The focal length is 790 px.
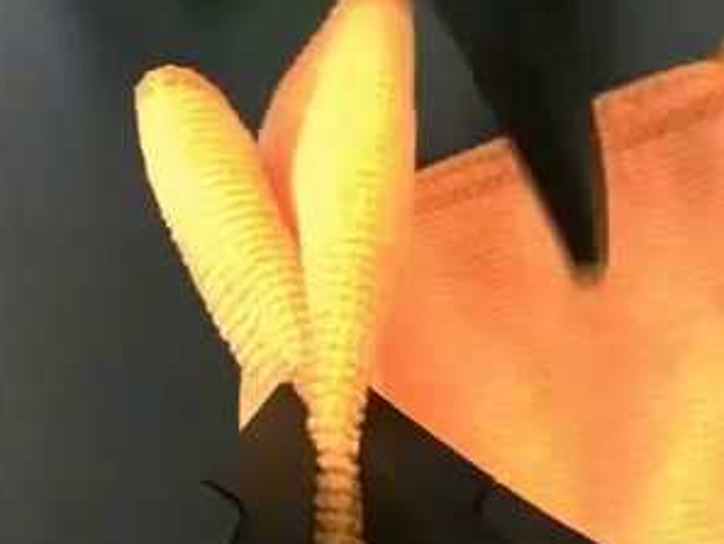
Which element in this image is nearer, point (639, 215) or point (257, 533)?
point (257, 533)

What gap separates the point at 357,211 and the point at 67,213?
130 mm

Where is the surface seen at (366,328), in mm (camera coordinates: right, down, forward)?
(0, 7, 103)

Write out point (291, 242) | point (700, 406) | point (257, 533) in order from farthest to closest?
point (700, 406)
point (291, 242)
point (257, 533)

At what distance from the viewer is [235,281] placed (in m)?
0.112

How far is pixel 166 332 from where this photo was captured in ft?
0.626

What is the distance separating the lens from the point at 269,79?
8.73 inches

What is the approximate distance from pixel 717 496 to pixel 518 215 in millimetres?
67

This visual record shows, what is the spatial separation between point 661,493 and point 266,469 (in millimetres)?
103

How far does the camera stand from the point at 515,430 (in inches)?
6.35

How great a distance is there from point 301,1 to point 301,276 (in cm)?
14.6

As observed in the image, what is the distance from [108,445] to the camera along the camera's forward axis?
0.180 meters

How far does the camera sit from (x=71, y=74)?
0.239 m

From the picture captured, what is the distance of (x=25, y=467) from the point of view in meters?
0.181

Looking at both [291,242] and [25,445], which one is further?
[25,445]

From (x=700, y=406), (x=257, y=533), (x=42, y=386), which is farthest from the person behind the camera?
(x=42, y=386)

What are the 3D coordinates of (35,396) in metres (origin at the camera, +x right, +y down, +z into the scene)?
(-0.082, 0.031, 0.189)

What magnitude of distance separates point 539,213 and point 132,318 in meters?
0.100

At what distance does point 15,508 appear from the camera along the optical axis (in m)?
0.176

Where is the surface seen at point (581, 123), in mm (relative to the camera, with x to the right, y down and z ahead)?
(33, -23, 128)

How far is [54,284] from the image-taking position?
0.203 m

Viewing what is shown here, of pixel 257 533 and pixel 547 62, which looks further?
pixel 547 62
